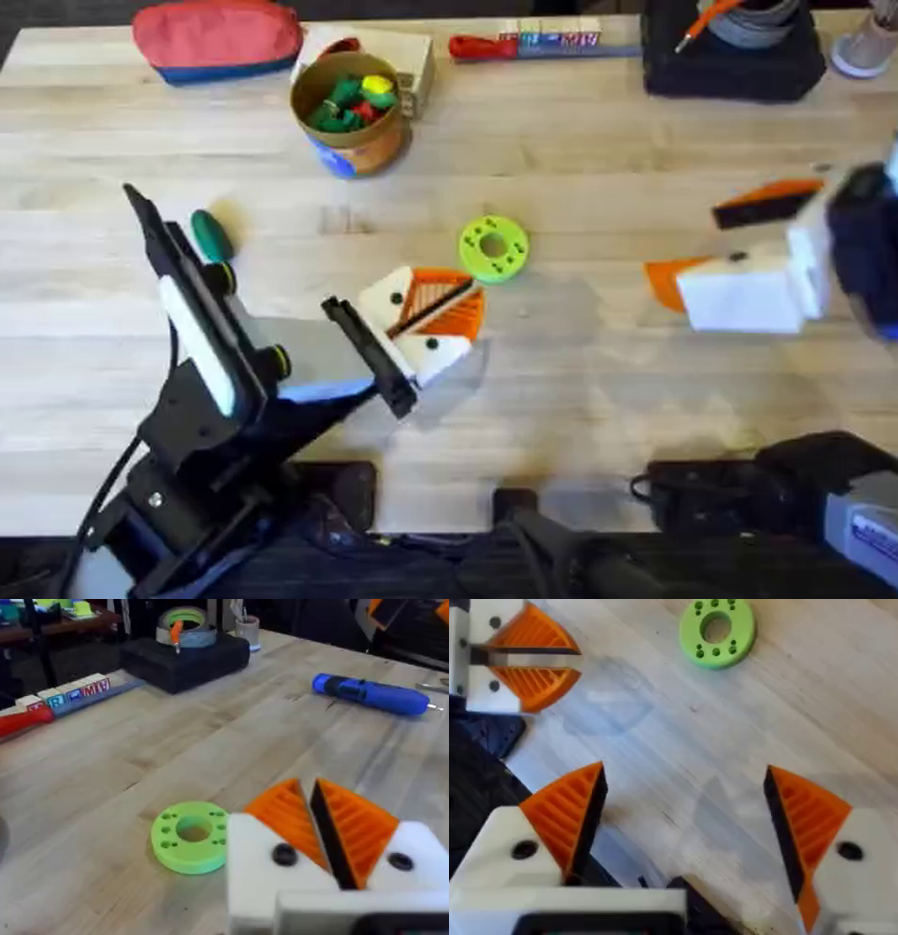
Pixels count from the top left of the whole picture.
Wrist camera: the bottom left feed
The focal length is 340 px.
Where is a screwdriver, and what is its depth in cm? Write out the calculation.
Pixel: (372, 694)
Edge pixels: (367, 706), (372, 681)
Span in pixels = √((372 - 367)² + (706 - 681)²) = 25 px
Real span ≈ 4.7 cm
Distance = focal length × real span / span in pixels = 340 × 4.7 / 25 = 63.9 cm
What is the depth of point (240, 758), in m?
0.491
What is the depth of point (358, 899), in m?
0.087
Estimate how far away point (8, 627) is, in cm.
128.3
